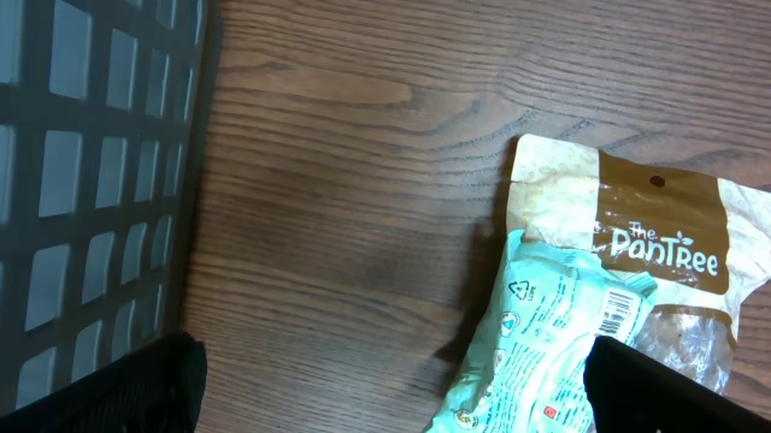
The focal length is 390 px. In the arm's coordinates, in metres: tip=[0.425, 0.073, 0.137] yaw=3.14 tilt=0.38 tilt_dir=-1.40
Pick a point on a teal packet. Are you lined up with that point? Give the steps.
Teal packet: pixel (563, 302)
Spot straight below the gripper: (401, 253)
Error right in the image ≈ 0.076 m
Error up in the image ≈ -0.012 m
Image right, in the arm's axes = (cos(yaw), sin(yaw)) = (cos(3.14), sin(3.14)) = (-1.000, 0.002)
Image up, in the arm's axes = (-sin(yaw), cos(yaw)) = (-0.002, -1.000)
Move = error right · image right + error up · image up = 0.076 · (-1.000, 0.002) + (-0.012) · (-0.002, -1.000) = (-0.076, 0.012) m
Goal = tip + move = (0.425, 0.073) + (-0.076, 0.012) = (0.349, 0.085) m
Distance to move = √((-0.076)² + 0.012²) = 0.077 m
Lined up (within 0.02 m)? 0.077 ≥ 0.02, so no
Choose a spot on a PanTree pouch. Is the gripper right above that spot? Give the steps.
PanTree pouch: pixel (670, 223)
Spot straight below the gripper: (401, 253)
Error right in the image ≈ 0.136 m
Error up in the image ≈ 0.023 m
Image right, in the arm's axes = (cos(yaw), sin(yaw)) = (cos(3.14), sin(3.14)) = (-1.000, 0.002)
Image up, in the arm's axes = (-sin(yaw), cos(yaw)) = (-0.002, -1.000)
Move = error right · image right + error up · image up = 0.136 · (-1.000, 0.002) + 0.023 · (-0.002, -1.000) = (-0.136, -0.023) m
Goal = tip + move = (0.425, 0.073) + (-0.136, -0.023) = (0.289, 0.050) m
Distance to move = √((-0.136)² + (-0.023)²) = 0.138 m
Lined up (within 0.02 m)? 0.138 ≥ 0.02, so no
